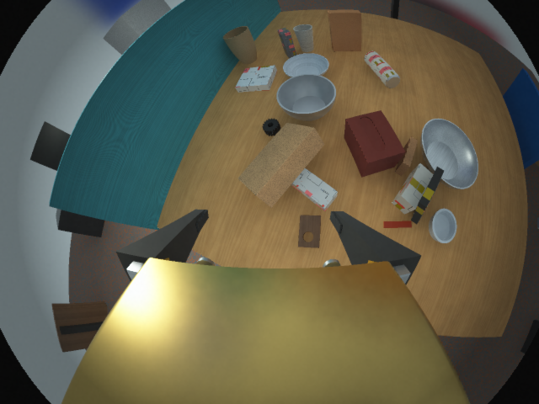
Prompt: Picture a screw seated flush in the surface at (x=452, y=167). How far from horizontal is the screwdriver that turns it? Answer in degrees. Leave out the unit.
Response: 90

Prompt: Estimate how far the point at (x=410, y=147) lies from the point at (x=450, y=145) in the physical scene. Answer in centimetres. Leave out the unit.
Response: 17.2

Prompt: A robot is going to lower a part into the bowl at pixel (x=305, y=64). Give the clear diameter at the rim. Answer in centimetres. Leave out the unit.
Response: 13.6

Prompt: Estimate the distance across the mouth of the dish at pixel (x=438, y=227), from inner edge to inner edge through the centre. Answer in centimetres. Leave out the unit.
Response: 6.3

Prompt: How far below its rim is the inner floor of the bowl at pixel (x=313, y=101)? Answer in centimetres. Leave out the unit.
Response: 5.8

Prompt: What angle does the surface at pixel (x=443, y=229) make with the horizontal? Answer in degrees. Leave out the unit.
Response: 0

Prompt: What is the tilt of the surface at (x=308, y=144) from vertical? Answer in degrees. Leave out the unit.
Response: 27

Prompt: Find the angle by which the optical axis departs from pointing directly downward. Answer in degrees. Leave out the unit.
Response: 22

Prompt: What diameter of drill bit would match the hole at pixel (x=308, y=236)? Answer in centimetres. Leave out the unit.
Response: 2.1

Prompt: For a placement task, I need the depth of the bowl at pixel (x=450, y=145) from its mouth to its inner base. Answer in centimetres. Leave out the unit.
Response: 4.8

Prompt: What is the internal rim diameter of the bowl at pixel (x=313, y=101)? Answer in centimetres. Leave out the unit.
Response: 13.6

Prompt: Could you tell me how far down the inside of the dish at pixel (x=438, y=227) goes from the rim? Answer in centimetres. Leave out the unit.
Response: 1.9

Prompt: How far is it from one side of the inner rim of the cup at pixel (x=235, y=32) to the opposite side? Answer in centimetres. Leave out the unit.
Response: 8.8

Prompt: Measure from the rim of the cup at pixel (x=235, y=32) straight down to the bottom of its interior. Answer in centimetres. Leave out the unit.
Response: 13.9

